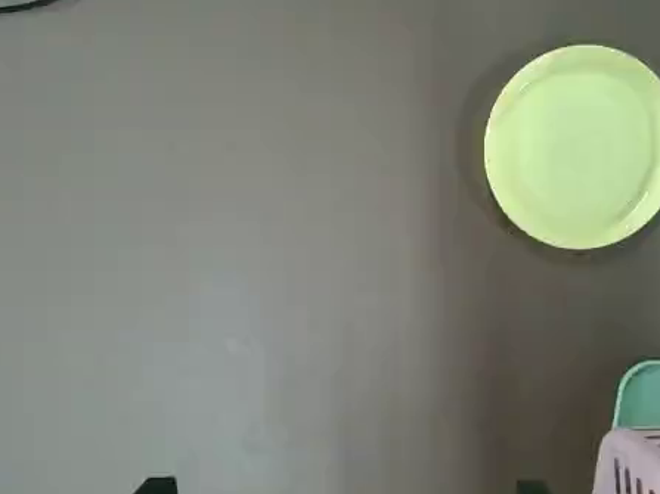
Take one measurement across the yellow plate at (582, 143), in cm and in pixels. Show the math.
True span ≈ 18.5 cm
Edge pixels: (583, 46), (583, 248)
Apparent span = 248 - 46 = 202 px
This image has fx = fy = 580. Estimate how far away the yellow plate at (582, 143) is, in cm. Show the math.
Depth = focal length · true span / apparent span = 580 · 18.5 / 202 = 53.1 cm
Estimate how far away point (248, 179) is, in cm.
54.6
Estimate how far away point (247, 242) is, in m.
0.55
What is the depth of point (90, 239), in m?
0.55
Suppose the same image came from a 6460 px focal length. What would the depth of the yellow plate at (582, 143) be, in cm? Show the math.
Depth = focal length · true span / apparent span = 6460 · 18.5 / 202 = 591.6 cm
